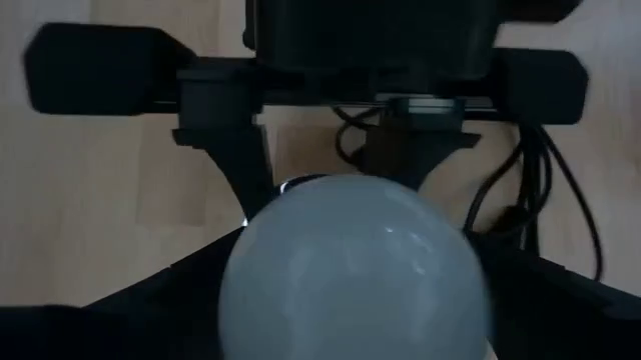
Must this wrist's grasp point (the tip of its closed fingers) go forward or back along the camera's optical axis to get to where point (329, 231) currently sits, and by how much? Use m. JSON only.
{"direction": "back", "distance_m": 0.042}

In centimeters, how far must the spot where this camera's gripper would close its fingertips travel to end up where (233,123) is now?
5.6

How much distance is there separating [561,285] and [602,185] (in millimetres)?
219

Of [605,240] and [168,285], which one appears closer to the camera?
[168,285]

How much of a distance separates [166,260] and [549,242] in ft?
0.822

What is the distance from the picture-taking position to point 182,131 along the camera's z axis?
0.108 meters

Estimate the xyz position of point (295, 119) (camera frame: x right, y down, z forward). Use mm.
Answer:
(-18, -41, 216)

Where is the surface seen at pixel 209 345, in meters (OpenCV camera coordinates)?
(-0.026, 0.038, 0.075)

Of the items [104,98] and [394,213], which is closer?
[394,213]

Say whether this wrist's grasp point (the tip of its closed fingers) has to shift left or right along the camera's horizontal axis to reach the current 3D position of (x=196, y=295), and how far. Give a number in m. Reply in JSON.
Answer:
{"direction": "left", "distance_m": 0.037}

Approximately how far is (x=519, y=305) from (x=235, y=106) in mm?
99

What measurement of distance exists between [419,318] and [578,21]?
284 mm

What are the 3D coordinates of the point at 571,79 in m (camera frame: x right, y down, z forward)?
(0.087, -0.036, 0.113)

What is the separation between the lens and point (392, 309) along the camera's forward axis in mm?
65

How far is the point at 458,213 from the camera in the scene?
216mm

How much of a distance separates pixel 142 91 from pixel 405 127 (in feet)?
0.293

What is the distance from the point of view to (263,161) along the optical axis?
12.3cm

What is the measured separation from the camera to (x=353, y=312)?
0.213 feet

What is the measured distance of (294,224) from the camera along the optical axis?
69mm

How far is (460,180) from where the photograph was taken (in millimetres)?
219

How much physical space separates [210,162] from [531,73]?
17.4cm

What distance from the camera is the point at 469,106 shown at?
12.4 cm

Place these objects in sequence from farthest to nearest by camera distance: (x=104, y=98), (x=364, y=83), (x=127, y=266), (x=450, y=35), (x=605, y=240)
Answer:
1. (x=605, y=240)
2. (x=127, y=266)
3. (x=364, y=83)
4. (x=104, y=98)
5. (x=450, y=35)

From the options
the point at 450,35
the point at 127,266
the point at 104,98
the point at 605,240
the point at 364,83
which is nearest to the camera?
the point at 450,35

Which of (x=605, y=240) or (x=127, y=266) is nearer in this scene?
(x=127, y=266)

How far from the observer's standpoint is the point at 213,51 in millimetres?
215

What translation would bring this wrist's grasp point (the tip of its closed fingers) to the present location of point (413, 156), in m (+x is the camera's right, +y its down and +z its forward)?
(0.025, -0.028, 0.018)
